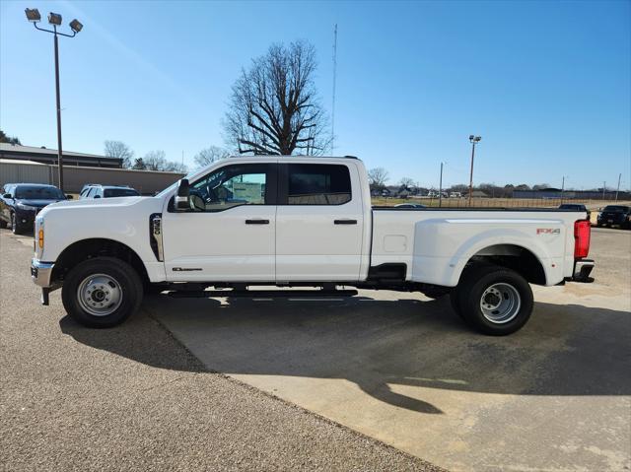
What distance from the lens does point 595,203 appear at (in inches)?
3063

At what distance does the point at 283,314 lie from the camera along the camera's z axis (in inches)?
232

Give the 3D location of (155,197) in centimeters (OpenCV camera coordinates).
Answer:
(-193, -46, 518)

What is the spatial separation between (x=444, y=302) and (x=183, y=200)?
4345 millimetres

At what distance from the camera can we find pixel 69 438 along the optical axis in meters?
2.89

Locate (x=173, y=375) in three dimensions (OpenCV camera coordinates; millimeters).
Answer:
(-1292, 1270, 3902)

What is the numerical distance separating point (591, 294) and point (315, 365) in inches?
238

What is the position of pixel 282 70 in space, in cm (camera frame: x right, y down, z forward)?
(-262, -1312, 3409)

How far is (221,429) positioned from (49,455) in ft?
3.47

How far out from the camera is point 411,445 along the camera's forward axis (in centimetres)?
291

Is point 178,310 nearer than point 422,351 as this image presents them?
No

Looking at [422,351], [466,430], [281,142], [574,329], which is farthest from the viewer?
[281,142]

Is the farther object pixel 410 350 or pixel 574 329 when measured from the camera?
pixel 574 329

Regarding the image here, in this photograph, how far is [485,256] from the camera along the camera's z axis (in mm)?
5684

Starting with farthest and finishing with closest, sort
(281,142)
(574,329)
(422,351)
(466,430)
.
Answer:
(281,142), (574,329), (422,351), (466,430)

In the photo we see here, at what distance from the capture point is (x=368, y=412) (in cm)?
335

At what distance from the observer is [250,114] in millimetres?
35125

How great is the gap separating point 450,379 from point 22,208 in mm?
15462

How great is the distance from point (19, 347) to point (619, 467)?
530cm

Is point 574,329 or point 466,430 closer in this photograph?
point 466,430

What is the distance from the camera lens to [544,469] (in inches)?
106

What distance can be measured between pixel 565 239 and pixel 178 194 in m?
4.63

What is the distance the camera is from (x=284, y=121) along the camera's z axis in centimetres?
3438
